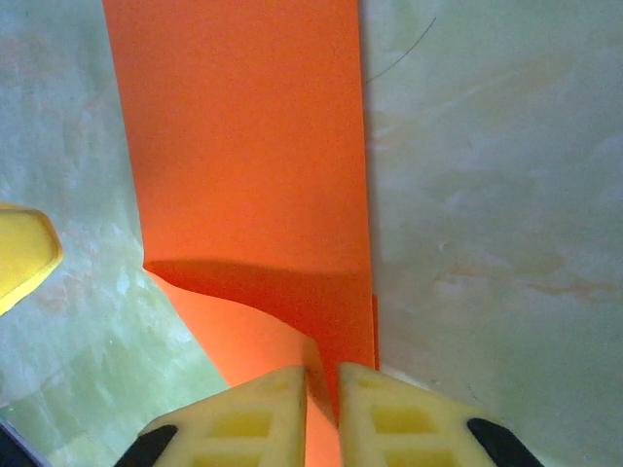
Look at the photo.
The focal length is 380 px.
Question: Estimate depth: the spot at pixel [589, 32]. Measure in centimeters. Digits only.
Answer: 6.5

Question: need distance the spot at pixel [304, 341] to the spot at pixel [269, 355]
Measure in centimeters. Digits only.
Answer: 1.8

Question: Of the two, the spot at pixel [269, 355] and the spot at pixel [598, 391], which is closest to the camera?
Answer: spot at pixel [598, 391]

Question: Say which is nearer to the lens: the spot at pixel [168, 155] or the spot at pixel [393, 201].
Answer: spot at pixel [393, 201]

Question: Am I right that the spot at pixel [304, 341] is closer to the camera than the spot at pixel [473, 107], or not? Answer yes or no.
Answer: No

